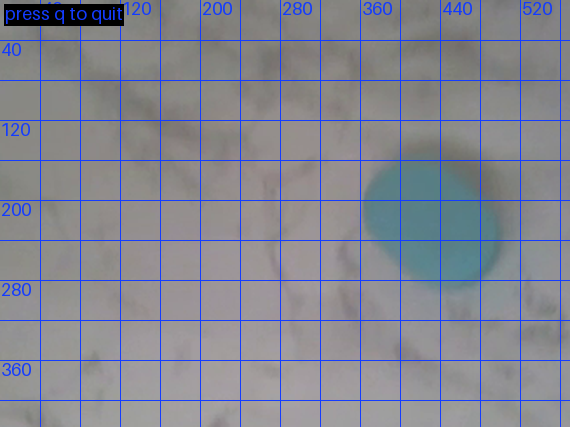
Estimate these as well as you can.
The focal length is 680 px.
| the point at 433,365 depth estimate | 11.3 inches. |
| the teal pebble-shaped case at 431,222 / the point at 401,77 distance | 3.2 inches. |
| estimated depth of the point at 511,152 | 11.6 inches. |
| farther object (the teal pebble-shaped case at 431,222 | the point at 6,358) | The point at 6,358. |
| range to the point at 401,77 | 12.7 inches. |
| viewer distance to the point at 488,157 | 11.7 inches. |
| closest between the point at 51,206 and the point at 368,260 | The point at 368,260. |
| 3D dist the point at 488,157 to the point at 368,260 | 2.7 inches. |
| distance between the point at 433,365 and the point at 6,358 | 9.6 inches. |
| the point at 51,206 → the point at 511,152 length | 9.9 inches. |
